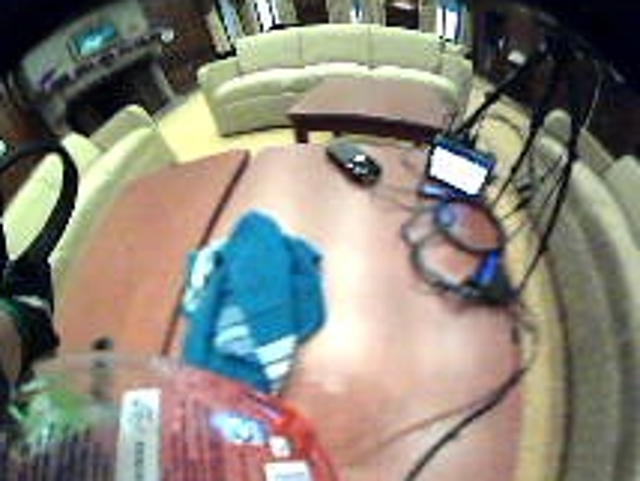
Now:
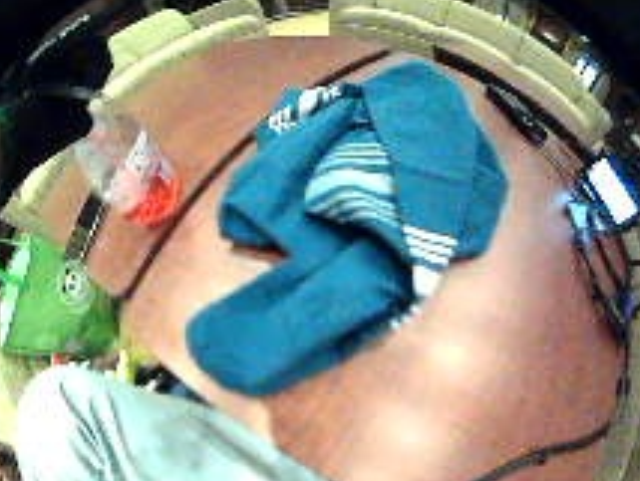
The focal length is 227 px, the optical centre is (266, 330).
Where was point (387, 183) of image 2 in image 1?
[244, 329]
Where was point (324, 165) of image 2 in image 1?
[217, 328]
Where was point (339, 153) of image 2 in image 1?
[221, 318]
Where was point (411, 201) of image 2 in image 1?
[255, 328]
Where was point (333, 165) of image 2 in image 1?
[221, 327]
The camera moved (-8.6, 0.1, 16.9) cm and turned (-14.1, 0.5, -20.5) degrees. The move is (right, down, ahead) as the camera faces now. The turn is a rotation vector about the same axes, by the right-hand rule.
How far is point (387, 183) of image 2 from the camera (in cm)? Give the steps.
Match in image 1: (244, 329)
Lens distortion: too large to triangulate
Depth: about 11.0 cm
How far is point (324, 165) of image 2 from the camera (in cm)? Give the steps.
Match in image 1: (217, 328)
Lens distortion: too large to triangulate
Depth: about 12.6 cm
